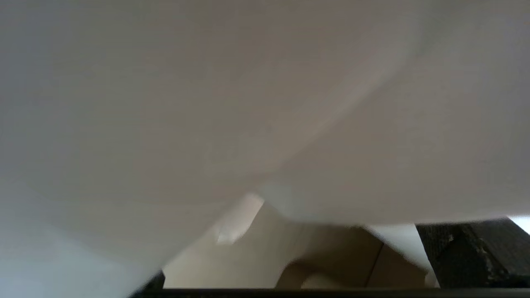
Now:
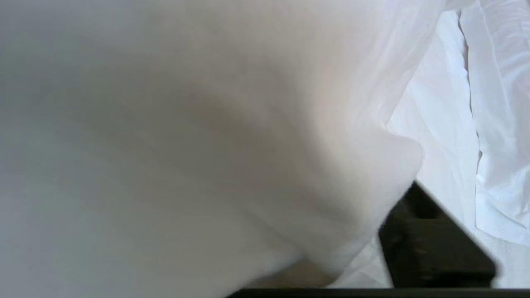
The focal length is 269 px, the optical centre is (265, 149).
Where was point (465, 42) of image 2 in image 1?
out of view
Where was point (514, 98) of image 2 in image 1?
out of view
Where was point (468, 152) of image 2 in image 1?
out of view
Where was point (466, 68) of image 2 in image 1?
out of view
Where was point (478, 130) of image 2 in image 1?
out of view
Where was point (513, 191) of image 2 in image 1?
out of view
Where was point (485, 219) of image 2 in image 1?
out of view
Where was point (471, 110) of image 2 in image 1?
out of view
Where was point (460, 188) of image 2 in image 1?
out of view
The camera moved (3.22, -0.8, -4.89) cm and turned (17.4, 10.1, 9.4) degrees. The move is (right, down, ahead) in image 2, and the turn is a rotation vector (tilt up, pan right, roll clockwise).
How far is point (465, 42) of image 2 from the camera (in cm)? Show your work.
Same point in image 1: out of view, so can't triangulate
Estimated depth ≈ 51.9 cm
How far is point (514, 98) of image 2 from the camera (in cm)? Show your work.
Same point in image 1: out of view, so can't triangulate
Estimated depth ≈ 44.5 cm
